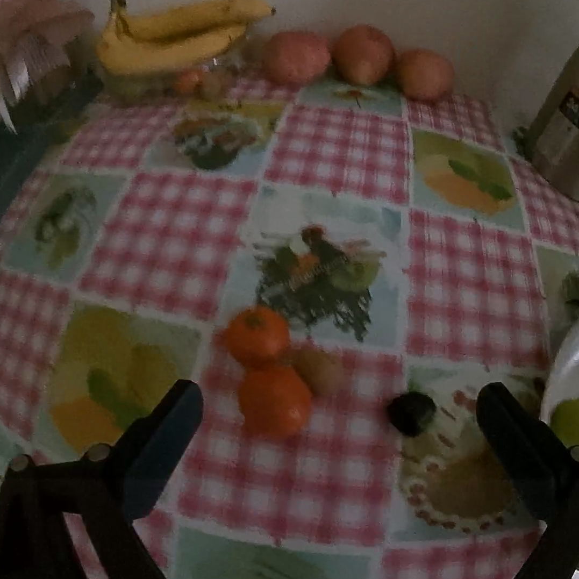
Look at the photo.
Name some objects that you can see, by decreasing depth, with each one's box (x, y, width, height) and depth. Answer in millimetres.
clear plastic fruit container: [95, 32, 169, 73], 294 mm
yellow banana: [96, 12, 151, 63], 243 mm

